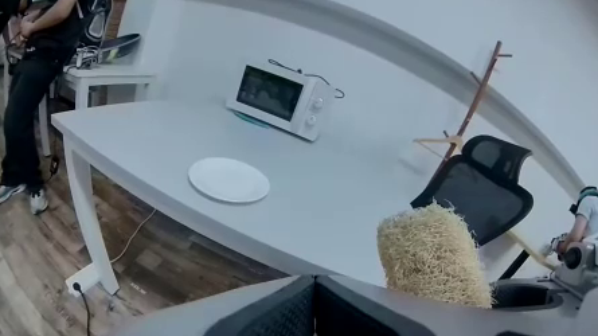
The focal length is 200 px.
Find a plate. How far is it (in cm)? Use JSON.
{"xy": [227, 180], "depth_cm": 35.9}
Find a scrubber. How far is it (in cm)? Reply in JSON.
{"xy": [434, 253], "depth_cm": 10.6}
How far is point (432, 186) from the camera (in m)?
0.954
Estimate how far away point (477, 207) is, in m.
0.685
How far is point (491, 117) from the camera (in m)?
1.105
